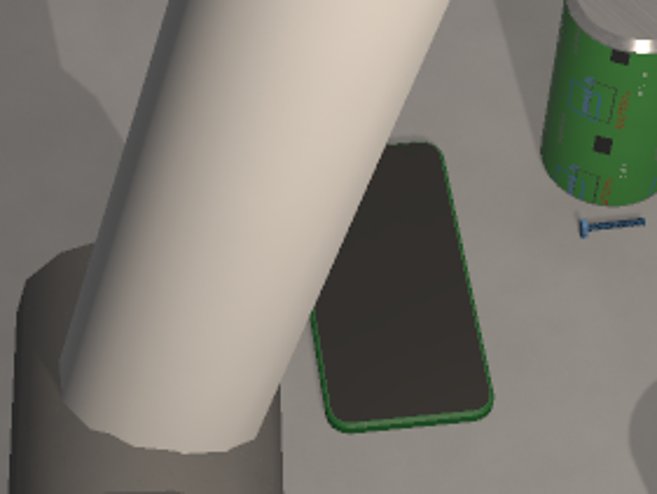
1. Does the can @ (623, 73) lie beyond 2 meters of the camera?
no
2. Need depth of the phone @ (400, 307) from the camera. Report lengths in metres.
Depth: 1.126 meters.
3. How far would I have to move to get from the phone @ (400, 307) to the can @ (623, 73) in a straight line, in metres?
approx 0.150 meters
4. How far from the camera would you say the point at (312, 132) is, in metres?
The camera is 0.712 meters from the point at (312, 132).
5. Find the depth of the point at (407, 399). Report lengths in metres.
I'd say 1.096 meters.
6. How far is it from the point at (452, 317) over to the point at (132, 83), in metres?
Around 0.215 meters.
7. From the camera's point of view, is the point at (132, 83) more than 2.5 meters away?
no
